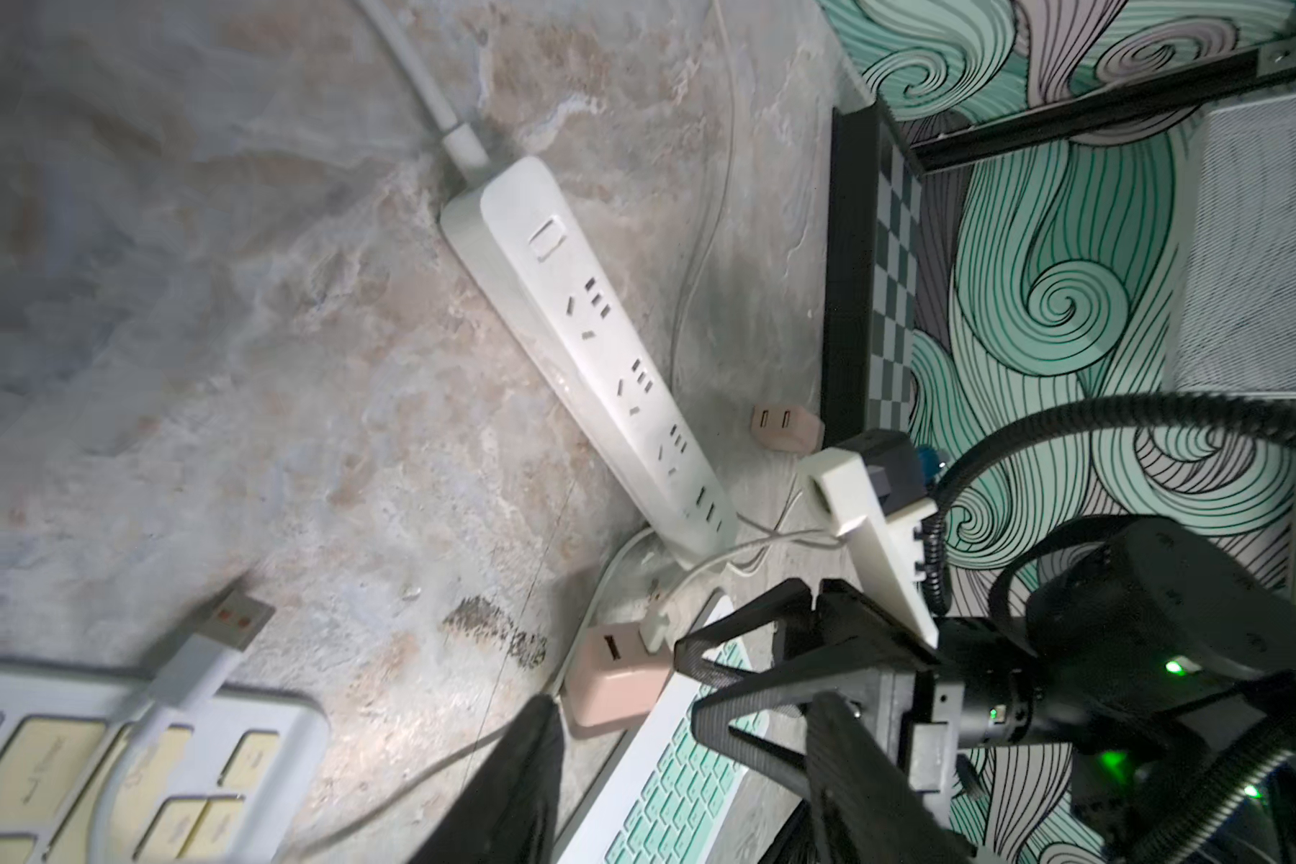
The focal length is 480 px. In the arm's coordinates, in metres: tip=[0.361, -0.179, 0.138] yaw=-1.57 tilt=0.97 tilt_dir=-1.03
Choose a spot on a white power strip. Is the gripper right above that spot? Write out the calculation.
White power strip: at (511, 229)
Spot straight below the gripper: (402, 582)
Gap right in the picture ≈ 0.027 m
Gap up in the picture ≈ 0.119 m
Picture right, in the arm's axes = (cos(yaw), sin(yaw)) = (cos(-1.57), sin(-1.57)) = (0.001, -1.000)
Picture up, in the arm's axes = (-sin(yaw), cos(yaw)) = (1.000, 0.001)
Move = gap right · picture right + gap up · picture up = 0.027 · (0.001, -1.000) + 0.119 · (1.000, 0.001) = (0.119, -0.027) m
Goal = tip + move = (0.361, -0.179) + (0.119, -0.027) = (0.480, -0.206) m
Length of the move = √(0.119² + (-0.027)²) = 0.122 m
Lined up (within 0.02 m)? 0.122 ≥ 0.02, so no
